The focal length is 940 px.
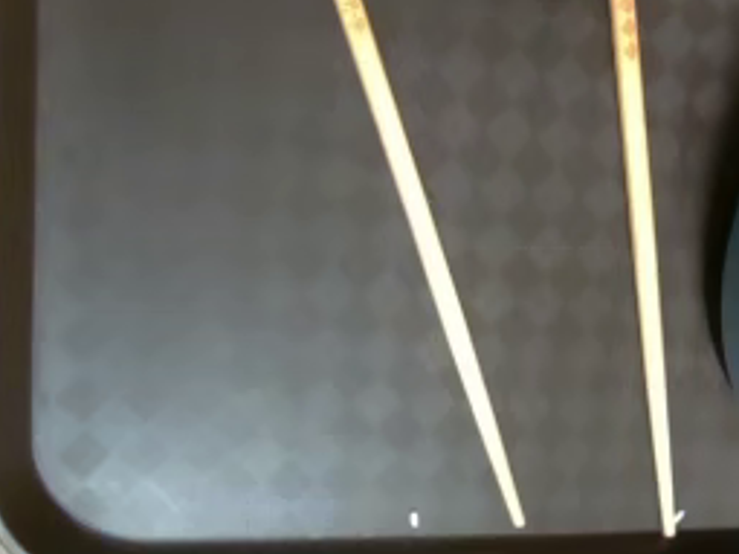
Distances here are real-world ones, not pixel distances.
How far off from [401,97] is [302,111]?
0.030m

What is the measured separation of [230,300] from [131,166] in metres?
0.047

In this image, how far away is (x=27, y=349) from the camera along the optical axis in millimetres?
272

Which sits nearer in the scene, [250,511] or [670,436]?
[250,511]

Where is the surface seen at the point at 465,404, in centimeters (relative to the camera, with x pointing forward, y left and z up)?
(30.6, -3.2, -4.2)

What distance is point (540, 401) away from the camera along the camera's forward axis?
31.2cm

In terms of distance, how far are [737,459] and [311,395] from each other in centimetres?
16.1

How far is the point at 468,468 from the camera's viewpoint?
1.015ft

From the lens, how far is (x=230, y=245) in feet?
0.923

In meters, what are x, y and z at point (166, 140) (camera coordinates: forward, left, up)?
(0.273, 0.056, 0.038)

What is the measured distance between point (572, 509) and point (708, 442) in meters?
0.056

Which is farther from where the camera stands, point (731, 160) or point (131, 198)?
point (731, 160)

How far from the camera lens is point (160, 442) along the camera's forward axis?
28.5cm

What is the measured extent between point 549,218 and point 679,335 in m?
0.065

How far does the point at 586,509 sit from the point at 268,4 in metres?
0.195

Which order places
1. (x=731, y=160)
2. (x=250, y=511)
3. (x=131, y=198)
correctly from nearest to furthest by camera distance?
1. (x=131, y=198)
2. (x=250, y=511)
3. (x=731, y=160)

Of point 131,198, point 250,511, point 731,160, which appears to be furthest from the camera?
point 731,160

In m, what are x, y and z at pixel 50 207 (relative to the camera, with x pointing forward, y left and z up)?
(0.269, 0.087, 0.019)

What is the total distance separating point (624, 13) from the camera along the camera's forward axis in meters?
0.298

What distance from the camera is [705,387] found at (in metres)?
0.325

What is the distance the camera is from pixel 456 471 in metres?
0.309

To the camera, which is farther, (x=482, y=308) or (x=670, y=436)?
(x=670, y=436)

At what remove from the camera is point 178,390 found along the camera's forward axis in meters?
0.284
